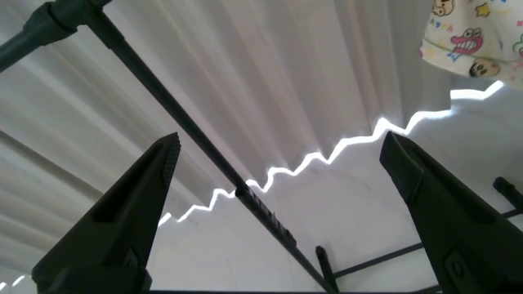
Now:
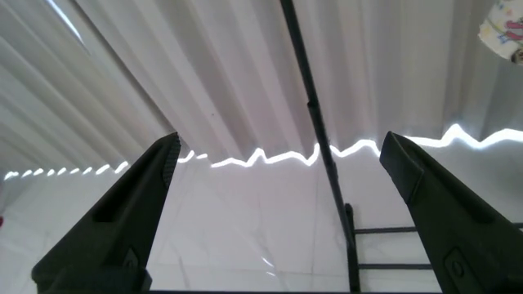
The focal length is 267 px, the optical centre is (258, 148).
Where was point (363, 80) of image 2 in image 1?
[287, 103]
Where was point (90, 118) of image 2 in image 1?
[18, 214]
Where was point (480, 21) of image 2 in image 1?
[366, 30]
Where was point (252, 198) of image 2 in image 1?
[219, 242]
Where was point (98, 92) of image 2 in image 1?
[19, 187]
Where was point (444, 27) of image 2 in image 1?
[340, 41]
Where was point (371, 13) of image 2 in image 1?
[271, 45]
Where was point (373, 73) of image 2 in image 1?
[294, 95]
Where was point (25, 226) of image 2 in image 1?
out of view
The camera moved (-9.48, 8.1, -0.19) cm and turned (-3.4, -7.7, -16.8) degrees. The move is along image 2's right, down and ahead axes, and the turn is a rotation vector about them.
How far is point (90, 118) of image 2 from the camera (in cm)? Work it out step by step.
In image 1: (18, 214)
Lens distortion: small
Corrected for the turn = (18, 214) rotated by (3.4, 7.7, 16.8) degrees = (71, 133)
Shift in x = 71 - 90 = -19 px
Pixels from centre = 71 - 258 = -187 px
Depth = (focal length * move right - pixels from centre * move ahead) / shift = (267 * (-9.48) - (-187) * (-0.19)) / (-19) = (-2531.16 - 35.53) / (-19) = -2566.69 / (-19) = 135.1 cm
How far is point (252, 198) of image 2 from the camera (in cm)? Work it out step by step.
In image 1: (219, 242)
Lens distortion: small
Corrected for the turn = (219, 242) rotated by (3.4, 7.7, 16.8) degrees = (233, 214)
Shift in x = 233 - 252 = -19 px
Pixels from centre = 233 - 258 = -25 px
Depth = (focal length * move right - pixels from centre * move ahead) / shift = (267 * (-9.48) - (-25) * (-0.19)) / (-19) = (-2531.16 - 4.75) / (-19) = -2535.91 / (-19) = 133.5 cm
